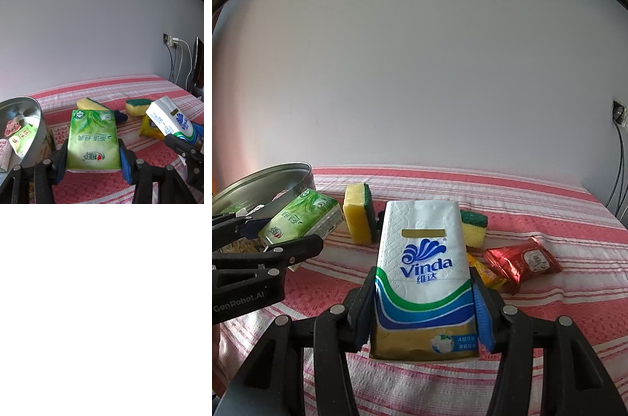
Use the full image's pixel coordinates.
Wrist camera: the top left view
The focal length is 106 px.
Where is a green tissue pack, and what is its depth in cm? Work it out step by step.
Pixel: (93, 138)
Edge pixels: (68, 140), (117, 140)
Size in pixels = 117 - 68 = 49 px
Actual size ~ 5.0 cm
Depth = focal length * actual size / size in pixels = 106 * 5.0 / 49 = 10.8 cm
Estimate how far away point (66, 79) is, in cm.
41.7
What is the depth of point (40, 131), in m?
0.122
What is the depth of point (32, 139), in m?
0.154
